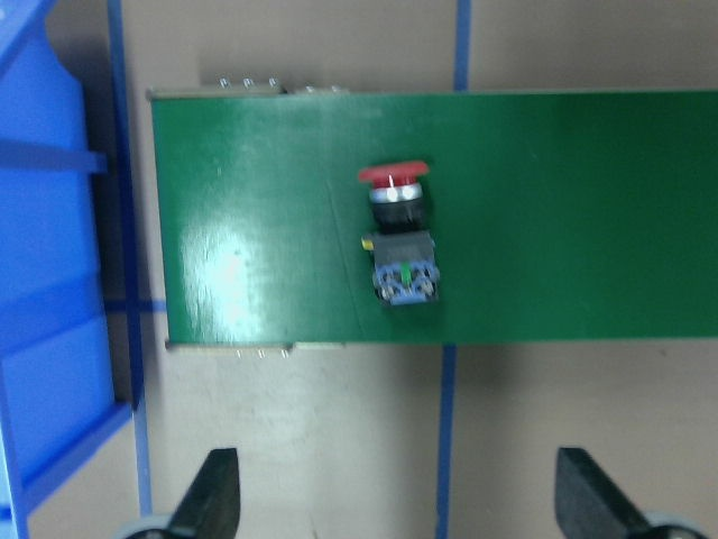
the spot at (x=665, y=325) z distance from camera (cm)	32.0
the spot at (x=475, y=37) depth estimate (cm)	35.6
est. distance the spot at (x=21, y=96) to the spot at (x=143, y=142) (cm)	8.9
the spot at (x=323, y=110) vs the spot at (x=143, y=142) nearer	spot at (x=323, y=110)
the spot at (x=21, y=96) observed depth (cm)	29.1
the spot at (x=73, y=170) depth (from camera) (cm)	33.0
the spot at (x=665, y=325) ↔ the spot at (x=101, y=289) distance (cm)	38.7
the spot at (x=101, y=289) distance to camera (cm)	38.7
